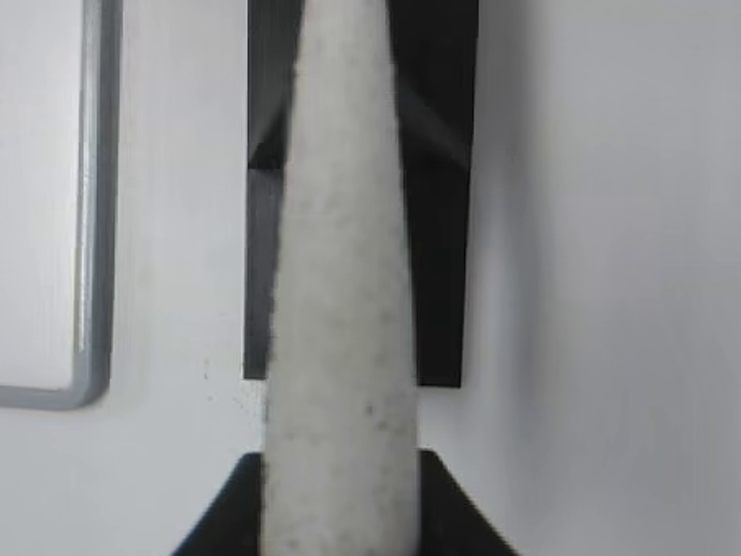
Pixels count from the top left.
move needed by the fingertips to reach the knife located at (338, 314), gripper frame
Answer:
1 mm left / 40 mm up / 18 mm back
